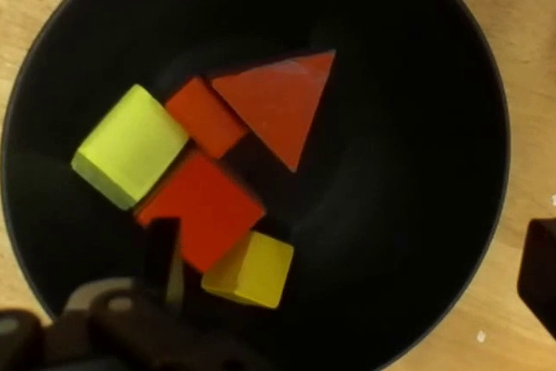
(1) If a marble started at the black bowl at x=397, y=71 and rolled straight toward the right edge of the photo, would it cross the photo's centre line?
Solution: no
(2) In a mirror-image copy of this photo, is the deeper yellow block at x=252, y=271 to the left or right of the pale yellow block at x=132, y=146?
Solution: left
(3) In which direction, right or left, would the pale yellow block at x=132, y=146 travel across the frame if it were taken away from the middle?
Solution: left
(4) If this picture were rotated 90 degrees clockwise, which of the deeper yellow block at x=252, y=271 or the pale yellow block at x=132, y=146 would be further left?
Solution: the deeper yellow block
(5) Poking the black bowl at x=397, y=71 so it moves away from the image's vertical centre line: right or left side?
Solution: left
